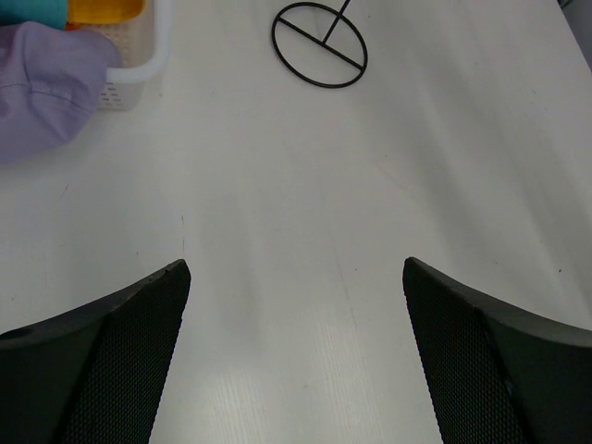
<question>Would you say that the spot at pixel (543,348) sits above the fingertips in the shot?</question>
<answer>Nope.</answer>
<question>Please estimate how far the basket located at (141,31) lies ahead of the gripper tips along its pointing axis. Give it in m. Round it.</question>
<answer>0.35 m or so.</answer>
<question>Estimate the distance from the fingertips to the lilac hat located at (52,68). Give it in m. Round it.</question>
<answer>0.26 m in a straight line.</answer>
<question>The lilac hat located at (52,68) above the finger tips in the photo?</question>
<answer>Yep.</answer>
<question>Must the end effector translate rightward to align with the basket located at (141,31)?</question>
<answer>Nope.</answer>
